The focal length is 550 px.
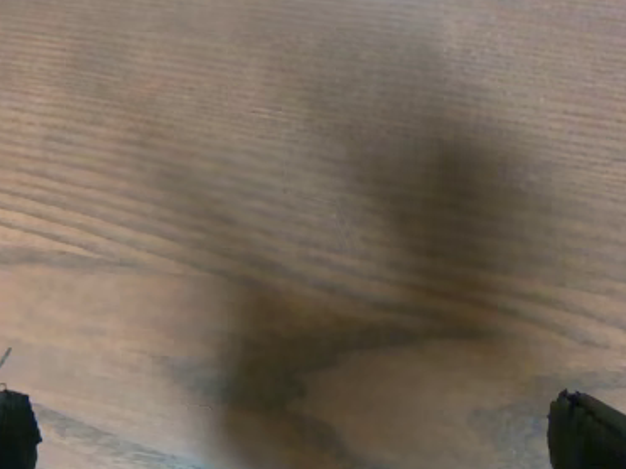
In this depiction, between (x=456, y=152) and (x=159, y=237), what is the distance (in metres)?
0.132

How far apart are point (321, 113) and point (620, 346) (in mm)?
151

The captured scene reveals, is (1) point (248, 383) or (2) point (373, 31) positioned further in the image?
(2) point (373, 31)

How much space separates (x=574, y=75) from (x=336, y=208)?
0.122 m

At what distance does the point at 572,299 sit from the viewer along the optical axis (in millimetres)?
213

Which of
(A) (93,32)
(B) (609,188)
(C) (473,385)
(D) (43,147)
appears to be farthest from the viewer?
(A) (93,32)

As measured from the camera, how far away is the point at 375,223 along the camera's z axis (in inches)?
8.98

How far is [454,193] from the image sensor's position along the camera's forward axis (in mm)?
230

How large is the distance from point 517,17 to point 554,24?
0.017 m

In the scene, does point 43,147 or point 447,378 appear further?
point 43,147

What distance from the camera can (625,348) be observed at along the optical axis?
0.677ft

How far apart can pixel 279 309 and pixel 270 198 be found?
0.159ft

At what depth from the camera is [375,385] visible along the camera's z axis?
0.207 metres

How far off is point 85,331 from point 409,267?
5.29 inches

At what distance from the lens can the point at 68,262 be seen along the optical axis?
0.756ft

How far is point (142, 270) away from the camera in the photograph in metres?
0.227

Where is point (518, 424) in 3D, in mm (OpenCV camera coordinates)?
(73, 68, 200)

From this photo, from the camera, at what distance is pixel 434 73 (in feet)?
0.820

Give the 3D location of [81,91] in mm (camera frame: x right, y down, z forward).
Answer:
(-112, -69, 259)

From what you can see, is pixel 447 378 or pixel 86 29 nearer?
pixel 447 378

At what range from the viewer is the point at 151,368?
0.214 m

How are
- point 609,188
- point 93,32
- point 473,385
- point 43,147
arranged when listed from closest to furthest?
point 473,385 < point 609,188 < point 43,147 < point 93,32

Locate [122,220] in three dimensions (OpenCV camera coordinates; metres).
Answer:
(-0.084, -0.006, 0.236)
